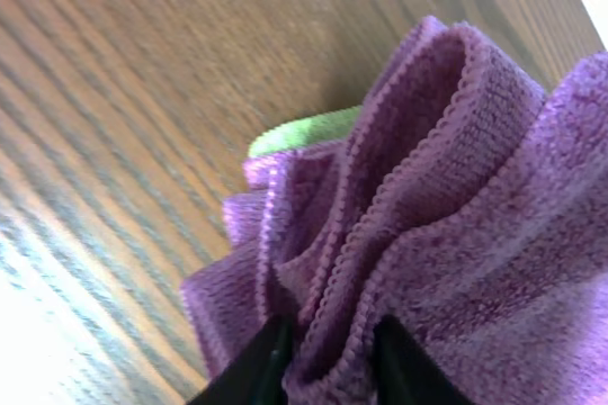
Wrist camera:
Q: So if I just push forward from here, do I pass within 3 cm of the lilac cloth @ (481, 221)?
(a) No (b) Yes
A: (a)
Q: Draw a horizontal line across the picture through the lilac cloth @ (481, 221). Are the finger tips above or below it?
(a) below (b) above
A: (a)
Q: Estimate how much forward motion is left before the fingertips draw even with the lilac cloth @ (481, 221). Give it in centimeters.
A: 1.2 cm.
